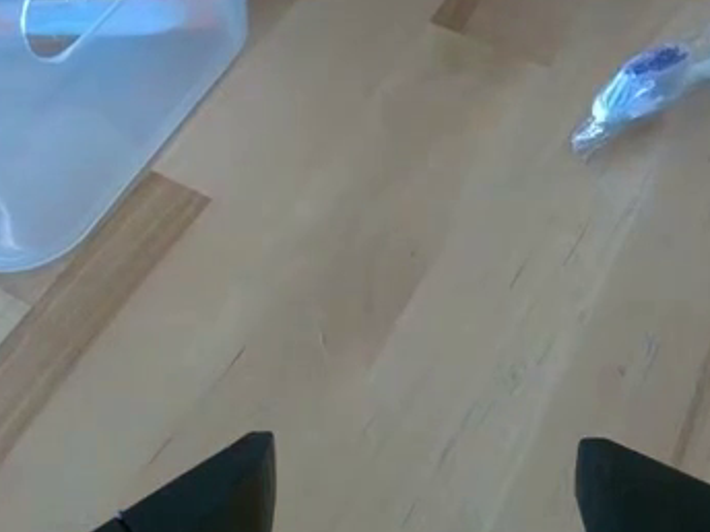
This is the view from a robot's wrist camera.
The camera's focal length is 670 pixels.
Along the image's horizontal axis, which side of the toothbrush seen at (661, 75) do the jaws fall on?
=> left
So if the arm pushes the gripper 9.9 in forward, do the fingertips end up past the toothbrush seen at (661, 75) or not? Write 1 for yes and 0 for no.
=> 1
